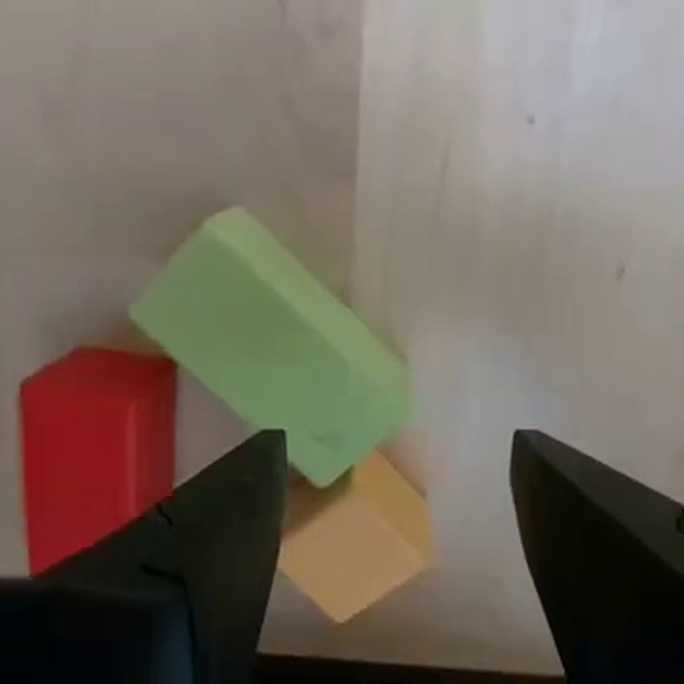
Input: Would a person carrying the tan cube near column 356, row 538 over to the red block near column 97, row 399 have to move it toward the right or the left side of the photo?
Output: left
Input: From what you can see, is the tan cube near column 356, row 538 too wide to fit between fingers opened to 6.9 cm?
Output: no
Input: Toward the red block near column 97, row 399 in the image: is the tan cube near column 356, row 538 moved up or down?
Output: up
